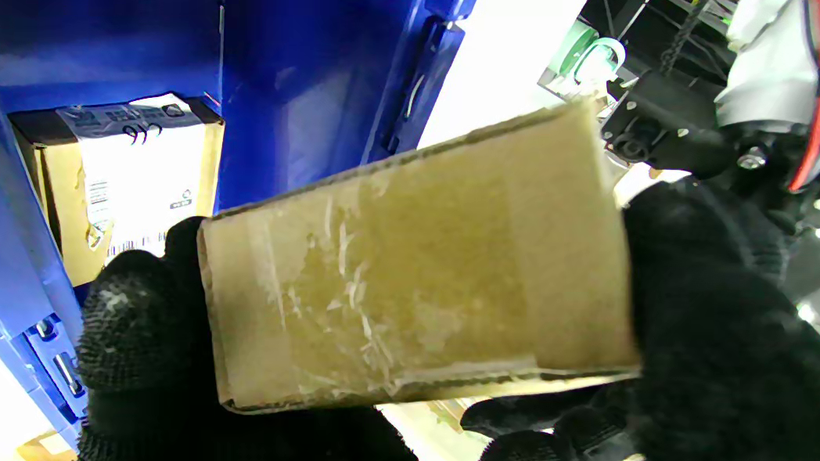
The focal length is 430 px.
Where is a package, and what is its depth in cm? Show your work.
Pixel: (421, 279)
Edge pixels: (209, 312), (625, 236)
Size in the image = √((625 - 209)² + (312 - 236)²) = 423 px
Real size ≈ 8.1 cm
Depth = focal length · real size / size in the image = 430 · 8.1 / 423 = 8.2 cm
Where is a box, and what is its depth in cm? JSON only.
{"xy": [48, 142], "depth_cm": 21.1}
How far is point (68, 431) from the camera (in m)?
0.184
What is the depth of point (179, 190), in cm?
29.0
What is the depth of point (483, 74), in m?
0.628
